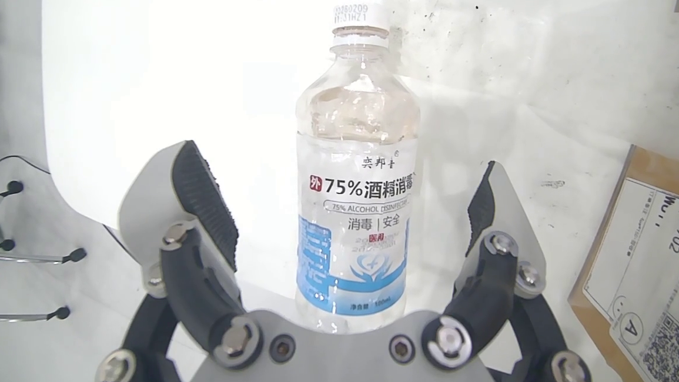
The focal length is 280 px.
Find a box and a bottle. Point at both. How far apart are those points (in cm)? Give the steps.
Box: pixel (636, 310), depth ≈ 12.2 cm
Bottle: pixel (357, 116), depth ≈ 13.0 cm
Difference in the image plane ≈ 16.3 cm
Depth difference = 13.0 - 12.2 = 0.8 cm
Total distance = √(difference in the image plane² + depth difference²) = √(16.3² + 0.8²) = 16.3 cm
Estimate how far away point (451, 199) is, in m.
0.182
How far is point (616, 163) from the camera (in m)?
0.155
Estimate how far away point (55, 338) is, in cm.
142.0
